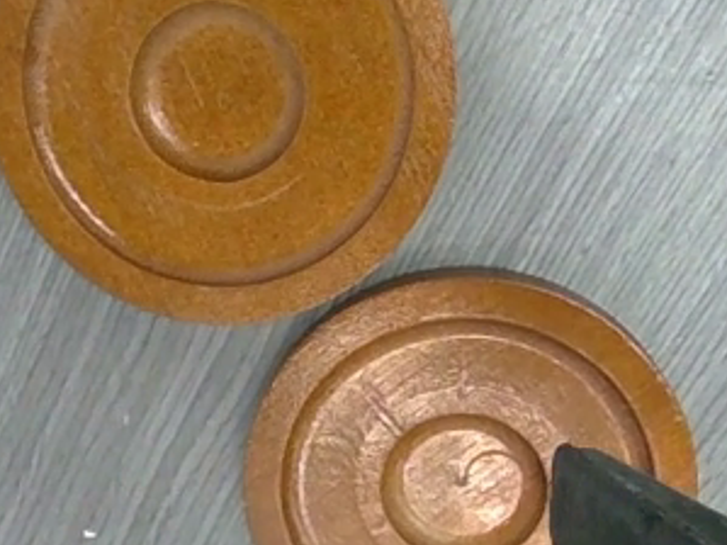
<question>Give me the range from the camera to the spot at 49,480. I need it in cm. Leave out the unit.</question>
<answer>27.7</answer>
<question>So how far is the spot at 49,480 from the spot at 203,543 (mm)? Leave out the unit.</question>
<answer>45</answer>
